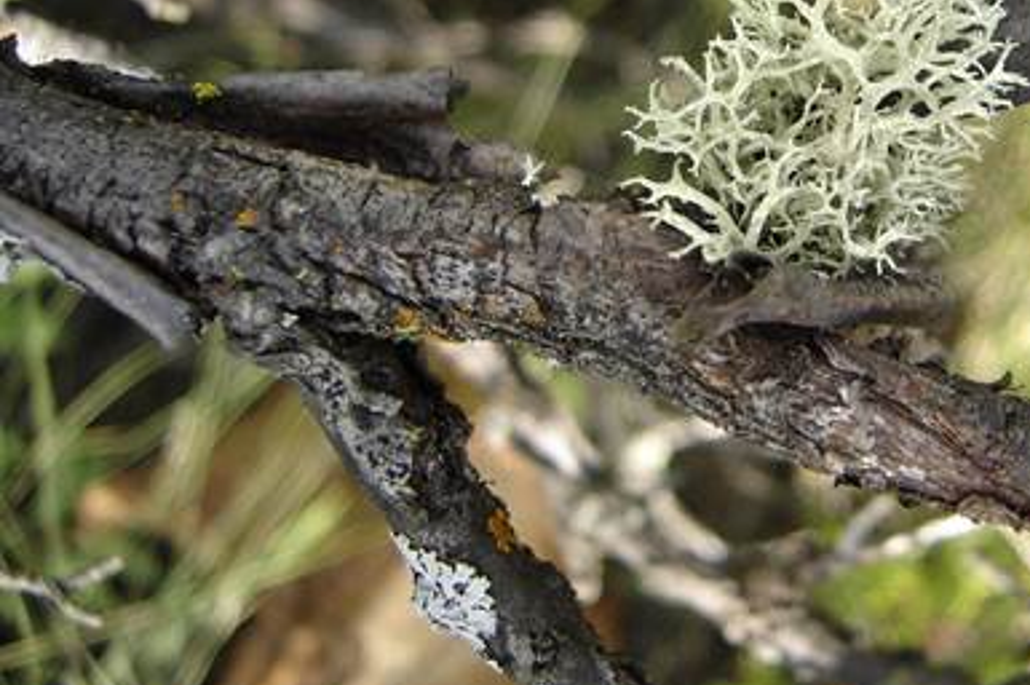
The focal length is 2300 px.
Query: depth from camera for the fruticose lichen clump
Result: 22.6 cm
